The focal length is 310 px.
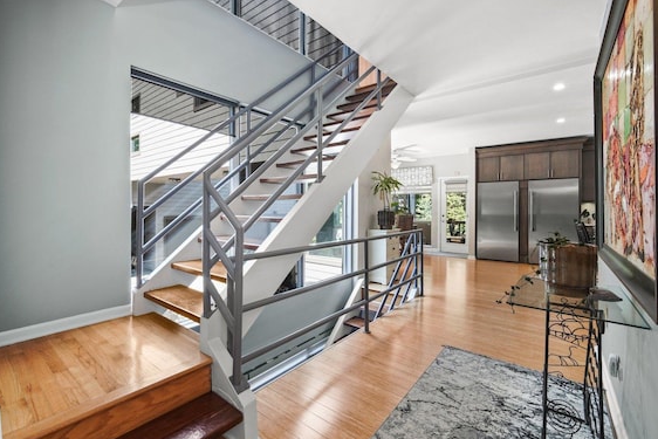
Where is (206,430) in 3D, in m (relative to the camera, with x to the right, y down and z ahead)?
(-0.58, 1.00, 1.50)

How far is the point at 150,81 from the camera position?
8.88 ft

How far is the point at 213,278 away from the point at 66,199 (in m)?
1.22

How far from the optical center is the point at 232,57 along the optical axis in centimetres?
328

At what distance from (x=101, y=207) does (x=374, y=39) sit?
2693mm

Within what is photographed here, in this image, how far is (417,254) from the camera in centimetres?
382

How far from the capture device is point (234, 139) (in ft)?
11.2

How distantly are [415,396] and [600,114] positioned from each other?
2.18 meters

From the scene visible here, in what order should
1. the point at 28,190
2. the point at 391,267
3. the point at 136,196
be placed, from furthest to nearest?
1. the point at 391,267
2. the point at 136,196
3. the point at 28,190

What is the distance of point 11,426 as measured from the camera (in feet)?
4.04

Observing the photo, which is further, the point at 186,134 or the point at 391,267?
the point at 391,267

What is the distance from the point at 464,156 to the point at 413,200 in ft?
5.68

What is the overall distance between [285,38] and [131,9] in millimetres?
2029

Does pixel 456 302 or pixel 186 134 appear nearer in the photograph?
pixel 186 134

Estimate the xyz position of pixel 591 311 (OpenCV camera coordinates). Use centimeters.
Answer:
(103, 36, 126)

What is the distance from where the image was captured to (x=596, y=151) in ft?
6.99

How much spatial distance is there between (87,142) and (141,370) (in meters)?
1.72

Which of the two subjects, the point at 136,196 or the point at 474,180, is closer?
the point at 136,196

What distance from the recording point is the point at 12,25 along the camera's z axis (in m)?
1.96

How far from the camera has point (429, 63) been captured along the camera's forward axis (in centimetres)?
321

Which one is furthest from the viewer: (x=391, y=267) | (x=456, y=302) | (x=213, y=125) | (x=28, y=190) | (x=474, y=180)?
(x=474, y=180)

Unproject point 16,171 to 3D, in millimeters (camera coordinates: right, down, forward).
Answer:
(-2060, -320, 2009)

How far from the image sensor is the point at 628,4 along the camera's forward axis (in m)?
1.28
